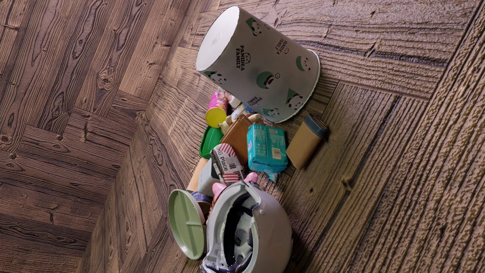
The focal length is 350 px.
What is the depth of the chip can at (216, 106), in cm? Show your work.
Opposite edges: (224, 90), (212, 127)
True size parallel to the image plane ≈ 13.6 cm
Size in pixels = √((224 − 212)² + (127 − 90)²) = 39 px
Depth = focal length × true size / size in pixels = 350 × 13.6 / 39 = 122.1 cm
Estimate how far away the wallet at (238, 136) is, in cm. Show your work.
Opposite edges: (244, 115), (220, 143)
True size parallel to the image plane ≈ 10.9 cm
Size in pixels = √((244 − 220)² + (143 − 115)²) = 37 px
Depth = focal length × true size / size in pixels = 350 × 10.9 / 37 = 103.1 cm
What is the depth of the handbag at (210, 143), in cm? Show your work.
Opposite edges: (218, 127), (202, 157)
True size parallel to the image plane ≈ 11.8 cm
Size in pixels = √((218 − 202)² + (157 − 127)²) = 34 px
Depth = focal length × true size / size in pixels = 350 × 11.8 / 34 = 121.5 cm
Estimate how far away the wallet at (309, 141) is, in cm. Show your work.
Opposite edges: (320, 119), (291, 162)
True size parallel to the image plane ≈ 12.0 cm
Size in pixels = √((320 − 291)² + (162 − 119)²) = 52 px
Depth = focal length × true size / size in pixels = 350 × 12.0 / 52 = 80.8 cm
